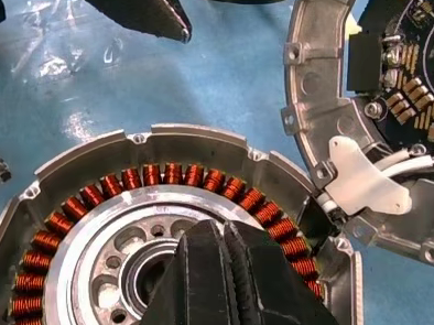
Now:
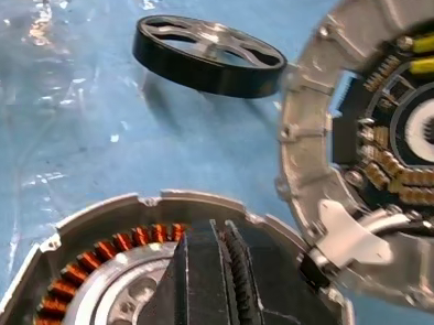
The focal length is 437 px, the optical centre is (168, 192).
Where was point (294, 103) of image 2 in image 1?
[306, 15]
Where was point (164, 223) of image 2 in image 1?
[156, 161]
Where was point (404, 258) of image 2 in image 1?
[426, 208]
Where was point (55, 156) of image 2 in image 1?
[44, 82]
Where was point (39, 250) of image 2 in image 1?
[16, 199]
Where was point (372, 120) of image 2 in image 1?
[401, 38]
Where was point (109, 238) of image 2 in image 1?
[96, 180]
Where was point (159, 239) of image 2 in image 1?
[150, 182]
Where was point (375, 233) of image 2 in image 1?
[393, 178]
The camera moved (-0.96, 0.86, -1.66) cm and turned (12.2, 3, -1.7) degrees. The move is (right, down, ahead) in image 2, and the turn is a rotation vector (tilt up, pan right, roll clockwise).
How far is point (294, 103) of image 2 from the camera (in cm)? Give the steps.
Same point in image 1: (306, 15)
Lens distortion: small
With the camera's turn undone = (306, 15) rotated by (-12.2, -3, 1.7) degrees = (277, 121)
Parallax in y = 121 - 103 = 18 px
Pixels from centre = 121 - 192 = -71 px
Depth = (focal length × move down - pixels from centre × move ahead) / parallax = (437 × 0.86 - (-71) × (-1.66)) / 18 = (375.82 - 117.86) / 18 = 257.96 / 18 = 14.3 cm
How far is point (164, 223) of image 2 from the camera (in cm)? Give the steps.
Same point in image 1: (156, 161)
Lens distortion: small
With the camera's turn undone = (156, 161) rotated by (-12.2, -3, 1.7) degrees = (132, 254)
Parallax in x = 132 - 164 = -32 px
Pixels from centre = 132 - 168 = -36 px
Depth = (focal length × move right - pixels from centre × move ahead) / parallax = (437 × (-0.96) - (-36) × (-1.66)) / (-32) = (-419.52 - 59.76) / (-32) = -479.28 / (-32) = 15.0 cm
